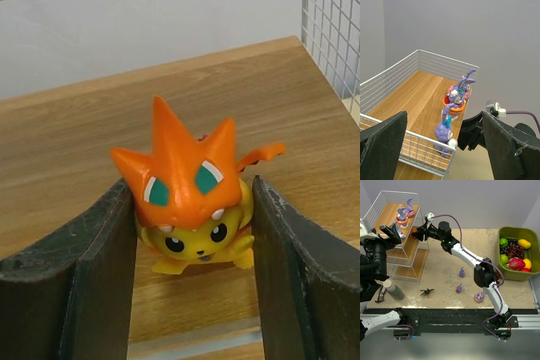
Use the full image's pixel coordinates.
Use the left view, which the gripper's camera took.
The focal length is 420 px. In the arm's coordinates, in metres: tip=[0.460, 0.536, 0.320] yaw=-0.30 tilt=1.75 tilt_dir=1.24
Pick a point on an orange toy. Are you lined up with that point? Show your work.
Orange toy: pixel (181, 178)
Where the gripper would land if lowered straight down: (195, 187)
Error right in the picture ~ -0.002 m
Error up in the picture ~ -0.018 m, after correcting for the viewing angle (in raw pixels, the point is above the landing spot)
Picture right, in the arm's axes = (cos(yaw), sin(yaw)) = (cos(-0.30), sin(-0.30)) = (0.955, -0.296)
Picture up, in the arm's axes = (-sin(yaw), cos(yaw)) = (0.296, 0.955)
Move = error right * picture right + error up * picture up = -0.002 * (0.955, -0.296) + (-0.018) * (0.296, 0.955) = (-0.007, -0.017) m
New position = tip + move = (0.460, 0.536) + (-0.007, -0.017) = (0.453, 0.519) m
Distance to move = sqrt((-0.007)**2 + (-0.017)**2) = 0.018 m
Lined up (within 0.02 m)? 0.018 < 0.02, so yes
